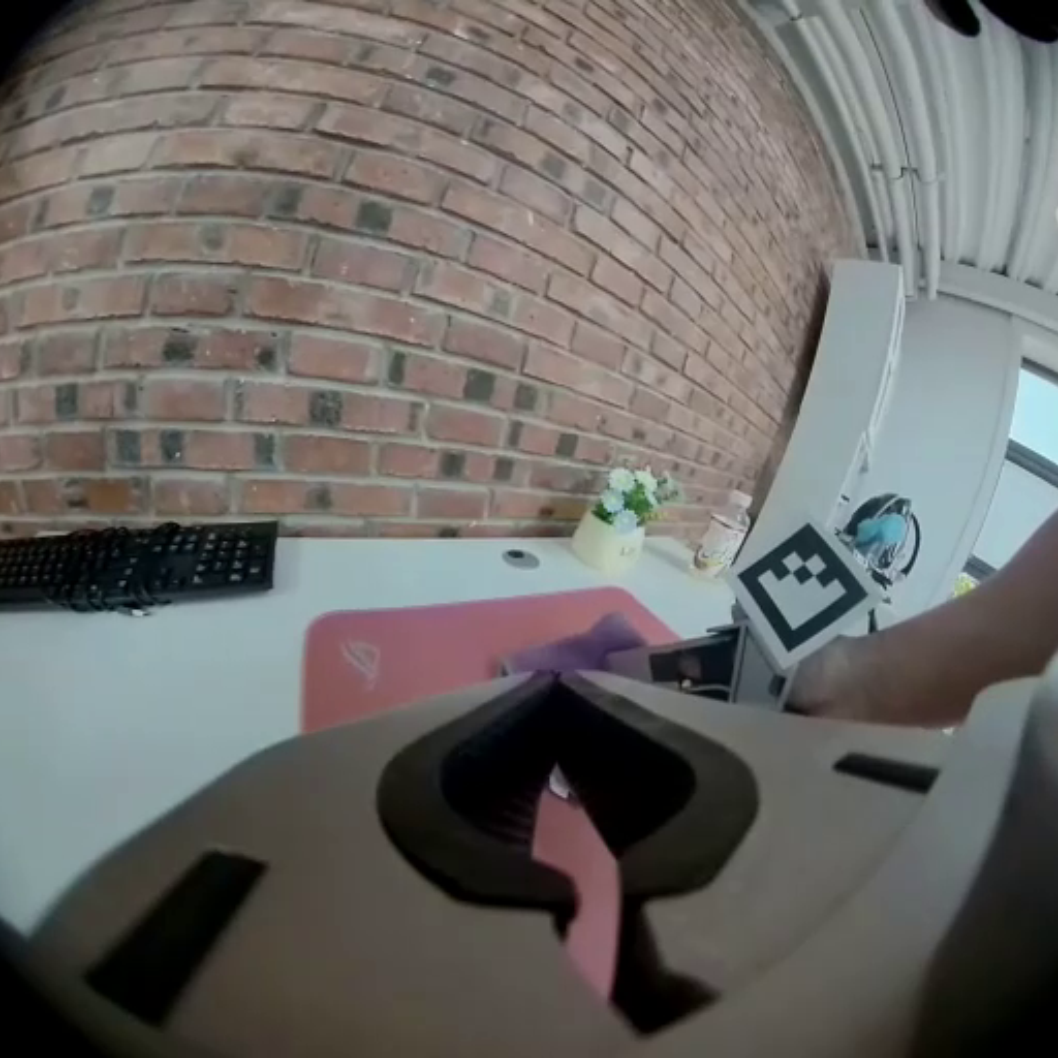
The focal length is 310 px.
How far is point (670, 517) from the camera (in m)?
0.838
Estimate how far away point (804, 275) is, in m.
0.746
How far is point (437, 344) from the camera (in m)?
0.352
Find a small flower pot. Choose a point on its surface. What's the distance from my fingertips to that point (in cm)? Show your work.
Where the fingertips would meet: pixel (577, 667), depth: about 11.0 cm
Small flower pot: pixel (606, 548), depth: about 49.6 cm
Ahead = object depth - fingertip depth = 49.6 - 11.0 = 38.6 cm
Right of the fingertips: about 7.4 cm
Down from the fingertips: about -1.4 cm
Straight-line distance = sqrt(ahead^2 + right^2 + down^2) = sqrt(38.6^2 + 7.4^2 + (-1.4)^2) = 39.3 cm
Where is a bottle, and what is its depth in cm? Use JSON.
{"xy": [730, 523], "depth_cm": 53.1}
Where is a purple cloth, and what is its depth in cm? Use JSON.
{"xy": [579, 651], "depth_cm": 25.3}
